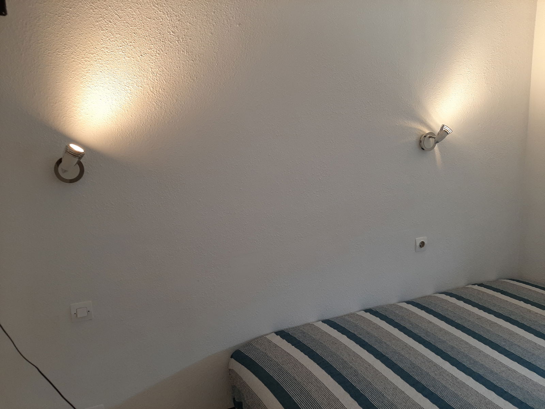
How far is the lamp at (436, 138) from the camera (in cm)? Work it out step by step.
Edges: (420, 148), (446, 125)
True size ≈ 18.6 cm
Size in the image = √((446 - 420)² + (148 - 125)²) = 35 px
Focal length ≈ 410 px
Depth = focal length × true size / size in the image = 410 × 18.6 / 35 = 217.9 cm
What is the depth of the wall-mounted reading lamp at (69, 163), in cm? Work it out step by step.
Edges: (69, 143), (69, 183)
True size ≈ 15.2 cm
Size in the image = 183 - 143 = 40 px
Depth = focal length × true size / size in the image = 410 × 15.2 / 40 = 155.8 cm
